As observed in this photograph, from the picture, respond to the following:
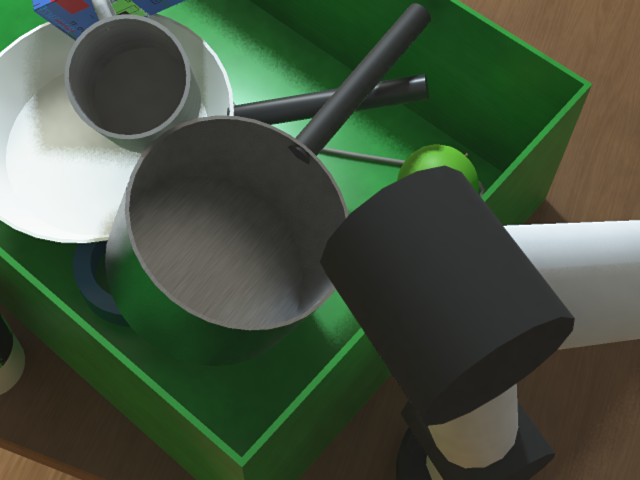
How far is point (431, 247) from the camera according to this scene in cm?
39.9

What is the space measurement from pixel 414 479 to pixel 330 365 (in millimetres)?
155

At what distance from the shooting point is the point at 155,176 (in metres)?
0.789

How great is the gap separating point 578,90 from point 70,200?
0.440 metres

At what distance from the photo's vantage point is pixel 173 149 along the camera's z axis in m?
0.763

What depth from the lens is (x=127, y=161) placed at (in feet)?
2.923

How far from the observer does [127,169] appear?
0.887 m

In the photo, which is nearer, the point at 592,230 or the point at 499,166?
the point at 592,230

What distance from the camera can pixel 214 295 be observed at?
0.789 m

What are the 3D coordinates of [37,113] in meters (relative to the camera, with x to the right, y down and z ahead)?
(-0.260, -0.116, 0.919)

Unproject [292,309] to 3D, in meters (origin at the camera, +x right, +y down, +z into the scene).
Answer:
(-0.022, 0.056, 0.809)

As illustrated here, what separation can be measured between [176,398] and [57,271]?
0.531 feet

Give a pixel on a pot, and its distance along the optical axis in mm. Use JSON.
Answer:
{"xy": [236, 224], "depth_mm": 822}

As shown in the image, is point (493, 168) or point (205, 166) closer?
point (205, 166)

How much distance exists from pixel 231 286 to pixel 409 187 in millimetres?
404

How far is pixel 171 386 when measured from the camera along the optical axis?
32.48 inches

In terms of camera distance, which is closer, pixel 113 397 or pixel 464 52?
pixel 113 397

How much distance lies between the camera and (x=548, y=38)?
1018 millimetres
